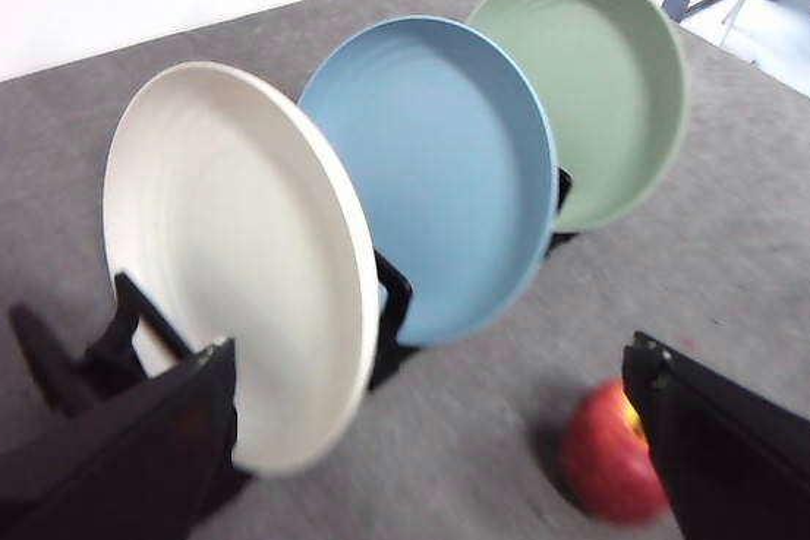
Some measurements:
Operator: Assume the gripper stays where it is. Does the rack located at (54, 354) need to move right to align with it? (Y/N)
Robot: Y
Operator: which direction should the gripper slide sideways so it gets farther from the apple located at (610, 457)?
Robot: left
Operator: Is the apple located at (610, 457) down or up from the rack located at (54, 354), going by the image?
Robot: down
